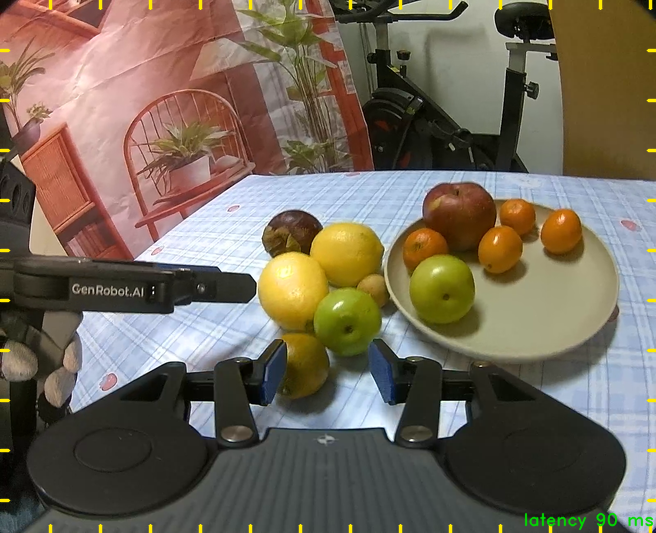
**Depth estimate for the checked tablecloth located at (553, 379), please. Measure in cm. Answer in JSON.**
{"answer_cm": 14}

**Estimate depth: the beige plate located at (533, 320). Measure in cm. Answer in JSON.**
{"answer_cm": 18}

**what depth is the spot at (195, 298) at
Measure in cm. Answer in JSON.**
{"answer_cm": 15}

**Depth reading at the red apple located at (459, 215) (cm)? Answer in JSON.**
{"answer_cm": 22}

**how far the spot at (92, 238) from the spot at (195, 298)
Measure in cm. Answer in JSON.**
{"answer_cm": 92}

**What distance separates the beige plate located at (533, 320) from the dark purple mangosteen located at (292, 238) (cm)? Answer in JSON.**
{"answer_cm": 21}

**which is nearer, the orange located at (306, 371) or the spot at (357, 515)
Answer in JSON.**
{"answer": "spot at (357, 515)"}

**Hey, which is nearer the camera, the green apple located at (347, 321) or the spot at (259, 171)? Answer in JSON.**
{"answer": "green apple located at (347, 321)"}

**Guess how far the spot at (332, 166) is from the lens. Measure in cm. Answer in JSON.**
{"answer_cm": 114}

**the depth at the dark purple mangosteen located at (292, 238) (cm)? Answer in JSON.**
{"answer_cm": 27}

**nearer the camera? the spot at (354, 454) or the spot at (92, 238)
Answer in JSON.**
{"answer": "spot at (354, 454)"}

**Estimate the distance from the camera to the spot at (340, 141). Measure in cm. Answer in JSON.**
{"answer_cm": 112}

